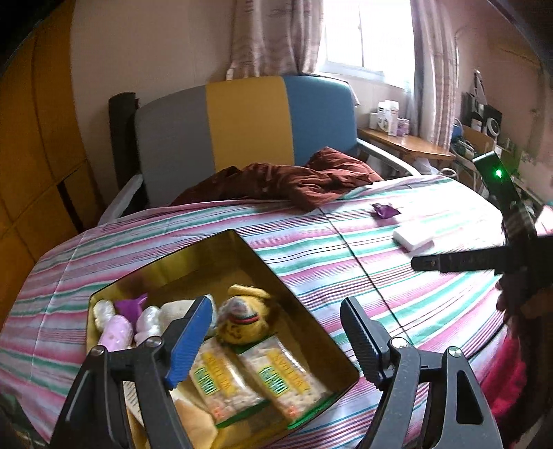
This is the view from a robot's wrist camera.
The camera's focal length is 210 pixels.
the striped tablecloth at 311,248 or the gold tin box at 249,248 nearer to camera the gold tin box
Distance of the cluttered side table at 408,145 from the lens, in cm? 95.1cm
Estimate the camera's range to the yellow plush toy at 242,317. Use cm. 20.9cm
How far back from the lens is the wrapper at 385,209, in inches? 16.5in
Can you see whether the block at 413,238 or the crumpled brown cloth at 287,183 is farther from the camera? the crumpled brown cloth
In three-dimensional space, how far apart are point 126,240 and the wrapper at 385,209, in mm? 601mm
